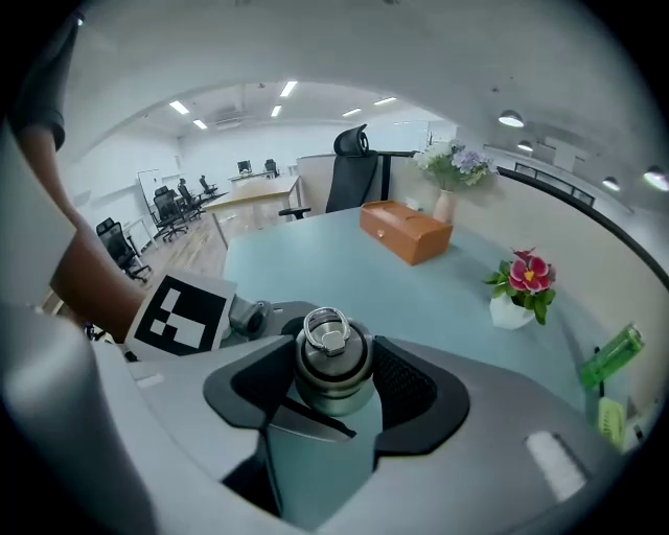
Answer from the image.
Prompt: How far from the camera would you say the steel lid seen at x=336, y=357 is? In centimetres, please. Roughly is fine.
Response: around 8 cm

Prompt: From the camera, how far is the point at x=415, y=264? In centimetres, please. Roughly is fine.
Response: around 36 cm

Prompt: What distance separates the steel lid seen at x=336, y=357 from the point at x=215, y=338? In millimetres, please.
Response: around 85 mm

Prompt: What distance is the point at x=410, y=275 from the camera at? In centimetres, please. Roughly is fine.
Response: around 33 cm

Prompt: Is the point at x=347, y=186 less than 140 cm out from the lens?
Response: yes

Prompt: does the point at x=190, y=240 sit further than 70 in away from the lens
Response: yes

